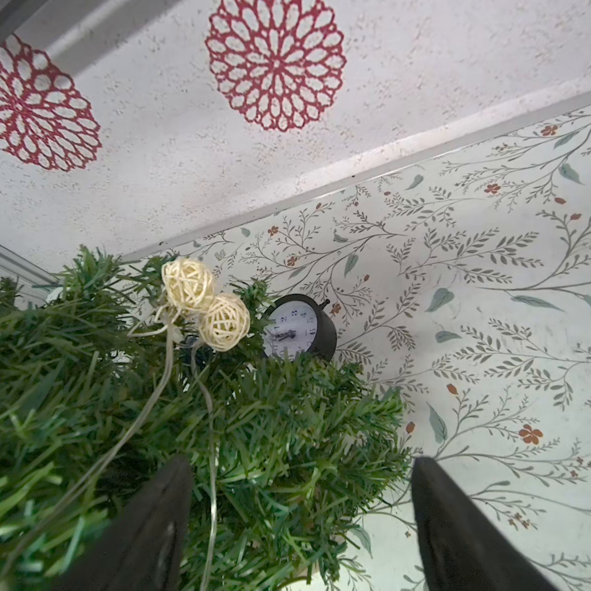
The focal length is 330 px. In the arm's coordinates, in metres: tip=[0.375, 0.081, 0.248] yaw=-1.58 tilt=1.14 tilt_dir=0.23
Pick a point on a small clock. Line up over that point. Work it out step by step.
Small clock: pixel (300, 329)
Spot straight below the gripper: (434, 519)
Gap right in the picture ≈ -0.102 m
Gap up in the picture ≈ 0.167 m
Picture right, in the arm's axes = (cos(yaw), sin(yaw)) = (cos(-1.58), sin(-1.58)) = (-0.009, -1.000)
Picture up, in the arm's axes = (-sin(yaw), cos(yaw)) = (1.000, -0.009)
Move = gap right × picture right + gap up × picture up = -0.102 × (-0.009, -1.000) + 0.167 × (1.000, -0.009) = (0.168, 0.100) m
New position = tip + move = (0.375, 0.081) + (0.168, 0.100) = (0.543, 0.181) m
Length of the move = √(0.168² + 0.100²) = 0.196 m
Lined up already (within 0.02 m)? 0.196 ≥ 0.02, so no
